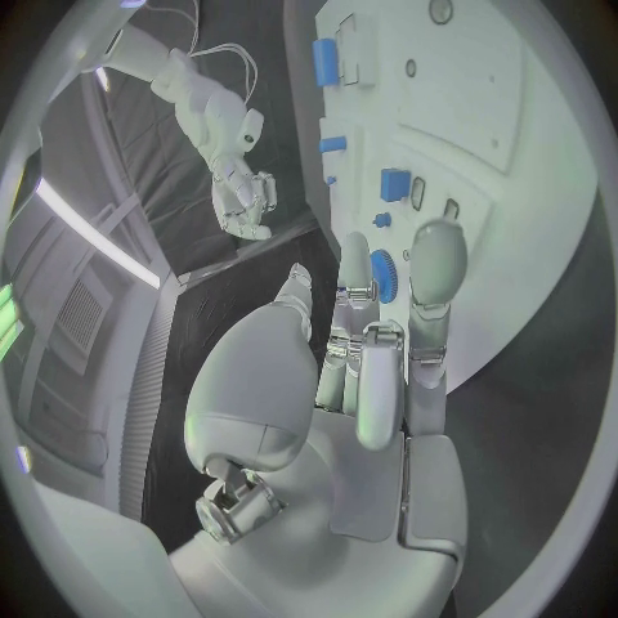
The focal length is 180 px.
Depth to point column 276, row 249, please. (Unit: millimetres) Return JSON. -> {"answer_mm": 1184}
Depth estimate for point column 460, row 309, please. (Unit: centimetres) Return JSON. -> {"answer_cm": 11.4}
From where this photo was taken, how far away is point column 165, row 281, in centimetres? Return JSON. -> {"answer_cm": 149.9}
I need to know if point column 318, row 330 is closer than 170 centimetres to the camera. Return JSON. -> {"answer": true}
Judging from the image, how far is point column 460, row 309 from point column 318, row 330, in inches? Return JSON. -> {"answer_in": 27.4}
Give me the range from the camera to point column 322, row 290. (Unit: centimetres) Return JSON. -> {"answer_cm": 90.6}
